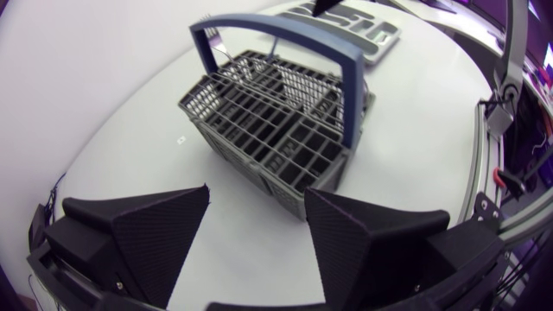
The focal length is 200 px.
For this photo, is pixel (109, 173) or pixel (326, 244) closer to the camera? pixel (326, 244)
At what distance from the camera does pixel (139, 83) appear? 56cm
What's the range from the camera to pixel (381, 46)? 39cm
Figure out whether pixel (259, 119) or pixel (325, 53) is nearer the camera. pixel (325, 53)
the depth at pixel (416, 101)? 32cm
